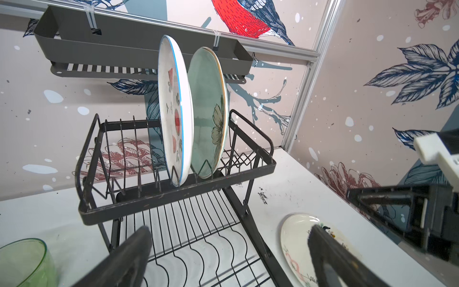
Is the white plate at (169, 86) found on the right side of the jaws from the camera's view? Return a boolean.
False

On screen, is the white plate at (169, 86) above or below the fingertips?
Above

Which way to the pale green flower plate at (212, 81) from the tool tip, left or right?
left

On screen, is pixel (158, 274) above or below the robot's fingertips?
Below

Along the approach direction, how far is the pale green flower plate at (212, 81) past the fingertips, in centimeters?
17.5

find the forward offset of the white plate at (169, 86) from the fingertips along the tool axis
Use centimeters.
23.5

